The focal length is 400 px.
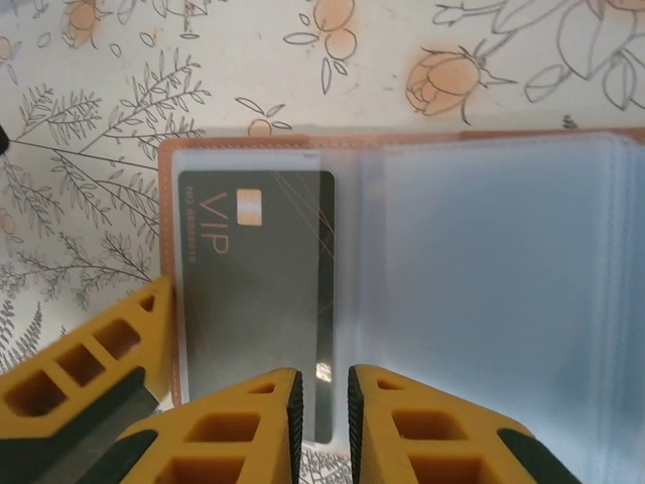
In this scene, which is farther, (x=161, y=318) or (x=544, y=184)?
(x=161, y=318)

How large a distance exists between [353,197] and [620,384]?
0.274 ft

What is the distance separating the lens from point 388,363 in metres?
0.117

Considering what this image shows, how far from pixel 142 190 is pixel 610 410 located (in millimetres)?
164

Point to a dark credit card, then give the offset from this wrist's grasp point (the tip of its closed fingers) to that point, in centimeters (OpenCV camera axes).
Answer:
(257, 292), offset (-2.1, -1.8, 3.2)

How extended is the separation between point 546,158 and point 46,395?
14.4 cm

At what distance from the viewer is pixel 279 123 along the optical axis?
127 mm

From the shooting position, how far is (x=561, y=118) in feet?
0.324

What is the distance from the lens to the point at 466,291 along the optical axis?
108 millimetres

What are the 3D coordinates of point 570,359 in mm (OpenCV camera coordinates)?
(63, 30, 100)

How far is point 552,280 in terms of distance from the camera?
0.101 metres

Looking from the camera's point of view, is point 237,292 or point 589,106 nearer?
point 589,106

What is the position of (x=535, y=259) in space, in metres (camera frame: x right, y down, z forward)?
(0.055, 0.005, 0.102)

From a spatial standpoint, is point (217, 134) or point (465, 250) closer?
point (465, 250)

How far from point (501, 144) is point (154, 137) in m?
0.118

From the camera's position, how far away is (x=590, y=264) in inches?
3.88

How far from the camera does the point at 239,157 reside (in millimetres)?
128

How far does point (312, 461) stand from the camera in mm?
139
